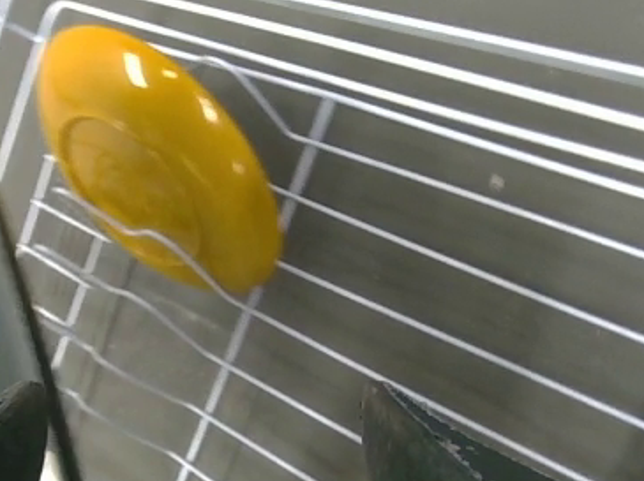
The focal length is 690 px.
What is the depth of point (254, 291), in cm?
37.2
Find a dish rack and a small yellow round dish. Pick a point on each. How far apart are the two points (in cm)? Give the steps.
Dish rack: at (535, 233), depth ≈ 29.9 cm
Small yellow round dish: at (143, 141), depth ≈ 28.9 cm
Gap in the image plane ≈ 17.3 cm
Depth gap = 29.9 - 28.9 = 1.0 cm
Distance = sqrt(gap in the image plane^2 + depth gap^2) = sqrt(17.3^2 + 1.0^2) = 17.3 cm
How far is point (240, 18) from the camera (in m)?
0.380
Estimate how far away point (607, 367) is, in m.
0.283
